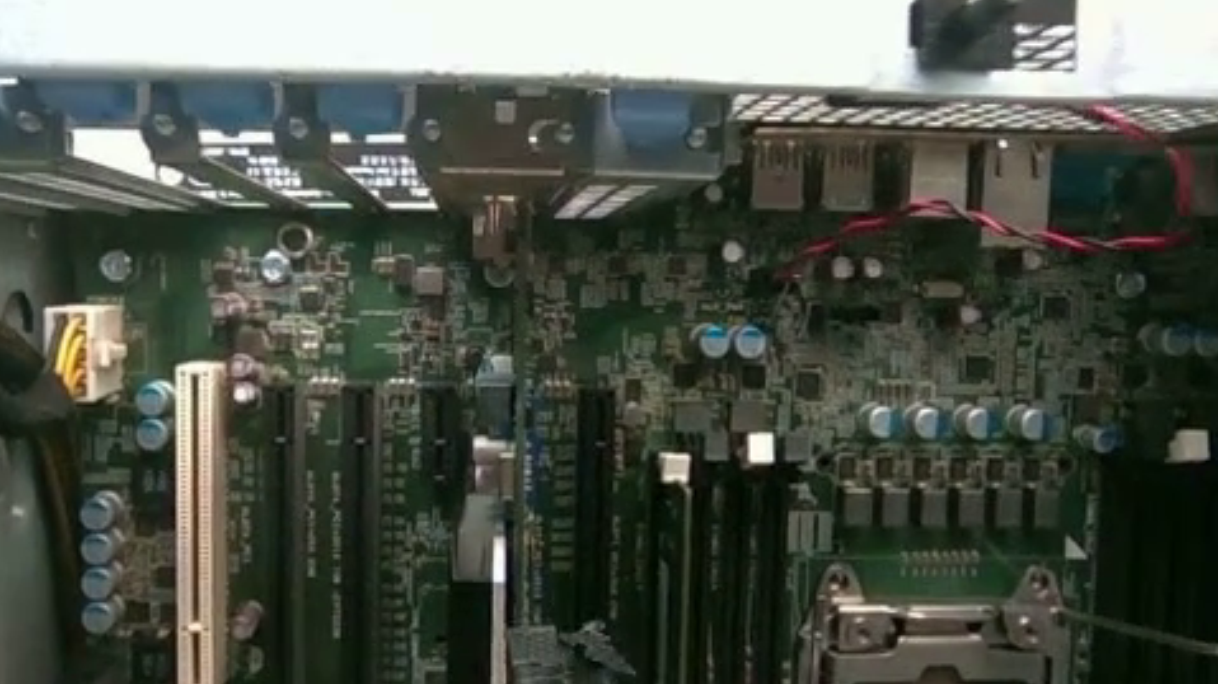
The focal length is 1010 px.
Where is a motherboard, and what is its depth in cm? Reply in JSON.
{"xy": [764, 489], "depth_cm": 26.4}
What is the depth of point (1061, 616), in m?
0.271
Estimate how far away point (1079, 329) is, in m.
0.269
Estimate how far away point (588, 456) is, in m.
0.265
